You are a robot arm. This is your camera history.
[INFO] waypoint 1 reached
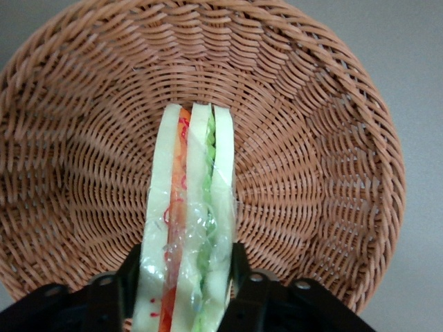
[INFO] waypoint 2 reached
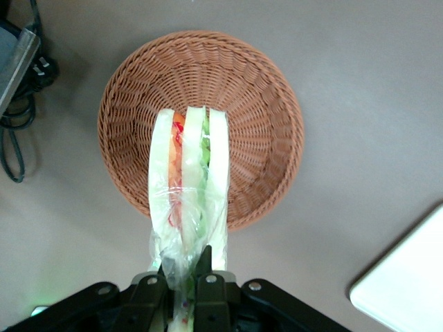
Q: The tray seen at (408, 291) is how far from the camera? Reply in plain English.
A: Roughly 19.6 in from the viewpoint.
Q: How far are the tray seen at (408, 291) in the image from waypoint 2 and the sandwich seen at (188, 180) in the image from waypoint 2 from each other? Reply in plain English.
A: 21.9 in or so.
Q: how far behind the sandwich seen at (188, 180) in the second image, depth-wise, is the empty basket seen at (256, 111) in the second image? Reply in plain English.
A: 10.0 in, approximately.
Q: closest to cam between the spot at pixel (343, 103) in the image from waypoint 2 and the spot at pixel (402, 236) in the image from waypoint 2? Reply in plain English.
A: the spot at pixel (343, 103) in the image from waypoint 2
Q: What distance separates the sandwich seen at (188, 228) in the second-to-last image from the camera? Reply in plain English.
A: That's 5.7 in.
